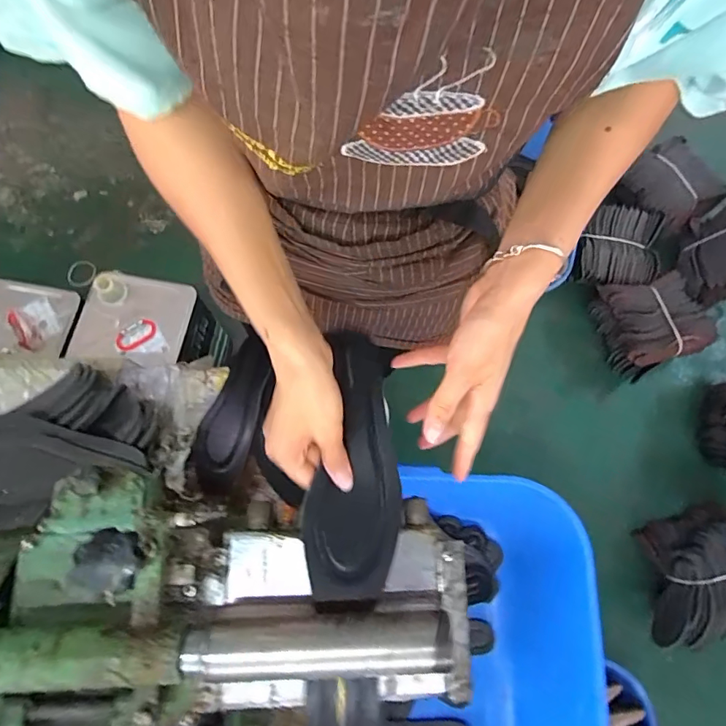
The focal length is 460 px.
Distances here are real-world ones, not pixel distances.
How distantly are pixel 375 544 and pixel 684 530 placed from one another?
117.7cm

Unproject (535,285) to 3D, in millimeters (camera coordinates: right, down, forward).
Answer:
(116, -52, 308)

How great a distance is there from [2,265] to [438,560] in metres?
1.68

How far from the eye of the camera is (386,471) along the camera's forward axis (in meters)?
0.38

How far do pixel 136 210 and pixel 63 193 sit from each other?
0.861ft

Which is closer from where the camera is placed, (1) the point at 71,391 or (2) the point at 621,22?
(2) the point at 621,22

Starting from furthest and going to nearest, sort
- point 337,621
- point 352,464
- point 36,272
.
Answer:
point 36,272, point 352,464, point 337,621

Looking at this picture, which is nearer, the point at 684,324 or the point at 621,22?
the point at 621,22

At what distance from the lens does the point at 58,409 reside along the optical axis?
565 mm

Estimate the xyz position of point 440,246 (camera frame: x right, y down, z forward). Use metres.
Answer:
(0.072, -0.109, 0.428)

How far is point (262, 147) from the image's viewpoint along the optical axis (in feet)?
0.84

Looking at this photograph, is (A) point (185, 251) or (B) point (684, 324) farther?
(A) point (185, 251)

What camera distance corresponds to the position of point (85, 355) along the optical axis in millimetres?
998

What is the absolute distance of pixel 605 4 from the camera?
0.19 m

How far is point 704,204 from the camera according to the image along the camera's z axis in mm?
1452

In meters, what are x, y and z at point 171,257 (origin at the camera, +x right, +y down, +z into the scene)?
(-0.608, -0.335, 1.454)

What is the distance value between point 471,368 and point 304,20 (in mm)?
217

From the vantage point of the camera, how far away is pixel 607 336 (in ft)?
4.40

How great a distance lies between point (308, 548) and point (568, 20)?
0.35 metres

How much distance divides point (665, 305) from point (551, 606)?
37.92 inches

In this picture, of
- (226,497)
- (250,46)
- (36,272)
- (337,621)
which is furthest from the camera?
(36,272)

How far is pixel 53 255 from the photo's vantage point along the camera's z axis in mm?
1499

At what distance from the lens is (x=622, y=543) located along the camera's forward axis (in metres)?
1.23
